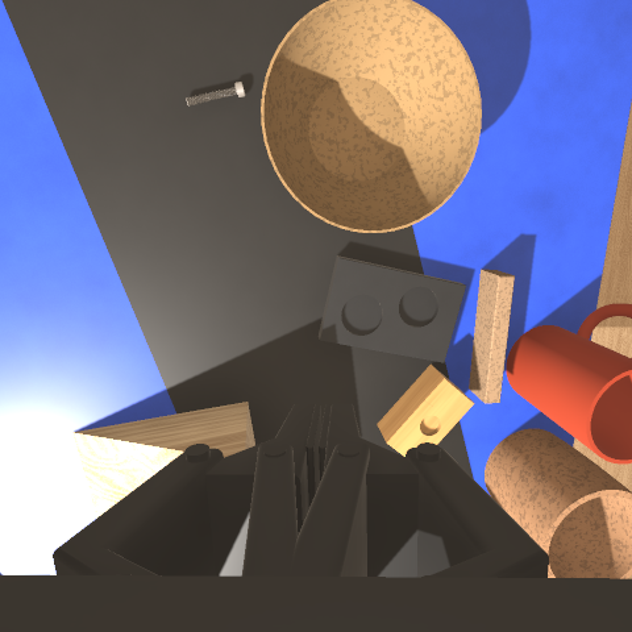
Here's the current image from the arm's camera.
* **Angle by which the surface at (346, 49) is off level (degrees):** 56
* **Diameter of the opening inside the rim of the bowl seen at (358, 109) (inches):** 5.3
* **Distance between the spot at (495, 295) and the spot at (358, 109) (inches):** 6.6
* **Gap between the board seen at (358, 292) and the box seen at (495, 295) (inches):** 0.6
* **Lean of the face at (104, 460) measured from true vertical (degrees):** 55
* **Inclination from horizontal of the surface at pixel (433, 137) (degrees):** 56
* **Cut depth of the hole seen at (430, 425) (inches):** 0.2
